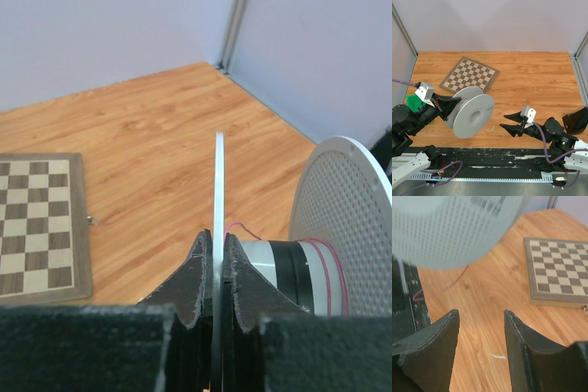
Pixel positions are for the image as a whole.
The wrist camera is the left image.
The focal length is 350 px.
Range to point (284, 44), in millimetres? Roughly 915 mm from the viewpoint.
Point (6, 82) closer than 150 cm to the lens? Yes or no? Yes.
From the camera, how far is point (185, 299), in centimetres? That's 8.1 cm.
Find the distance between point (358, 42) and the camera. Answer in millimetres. Somewhere near 776 mm.
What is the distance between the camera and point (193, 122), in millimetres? It's 831 mm away.
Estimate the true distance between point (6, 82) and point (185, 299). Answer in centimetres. Just about 75.7 cm.
